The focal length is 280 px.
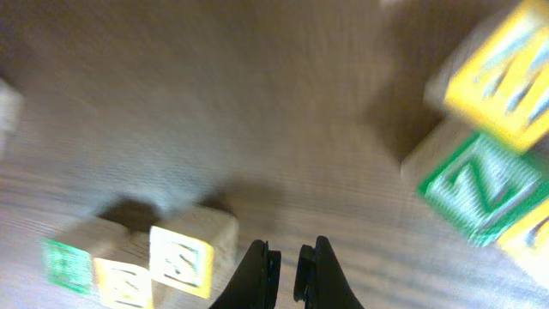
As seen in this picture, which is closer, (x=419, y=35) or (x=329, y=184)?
(x=419, y=35)

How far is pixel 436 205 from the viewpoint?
0.096m

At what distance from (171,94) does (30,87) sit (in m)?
0.107

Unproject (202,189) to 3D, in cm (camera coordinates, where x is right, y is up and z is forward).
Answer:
(-3.9, -2.0, 15.7)

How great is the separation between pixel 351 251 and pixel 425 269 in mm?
34

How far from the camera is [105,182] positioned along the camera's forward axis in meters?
0.177

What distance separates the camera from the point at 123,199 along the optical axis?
176mm

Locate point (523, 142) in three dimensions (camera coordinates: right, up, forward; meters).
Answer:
(0.078, 0.004, 0.086)

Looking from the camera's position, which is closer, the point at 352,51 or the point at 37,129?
the point at 352,51

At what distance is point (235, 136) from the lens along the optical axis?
0.477 feet

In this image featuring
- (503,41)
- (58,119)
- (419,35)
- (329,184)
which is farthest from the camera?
(58,119)

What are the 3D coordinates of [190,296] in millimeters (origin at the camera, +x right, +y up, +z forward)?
(-52, -91, 176)

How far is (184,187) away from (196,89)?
0.056 metres

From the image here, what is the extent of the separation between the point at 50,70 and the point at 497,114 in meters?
0.229

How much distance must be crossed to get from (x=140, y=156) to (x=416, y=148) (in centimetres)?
14.8

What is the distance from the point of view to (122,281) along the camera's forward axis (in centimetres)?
14.7

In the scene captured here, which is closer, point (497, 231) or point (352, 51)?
point (497, 231)

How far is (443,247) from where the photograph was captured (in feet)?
0.416

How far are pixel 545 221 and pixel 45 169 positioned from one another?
0.265 m

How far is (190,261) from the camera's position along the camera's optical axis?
0.133 m

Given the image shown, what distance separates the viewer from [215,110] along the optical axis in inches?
5.73

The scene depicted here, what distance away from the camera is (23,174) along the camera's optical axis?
7.79 inches

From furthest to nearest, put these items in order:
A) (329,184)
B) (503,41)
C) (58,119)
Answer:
(58,119)
(329,184)
(503,41)
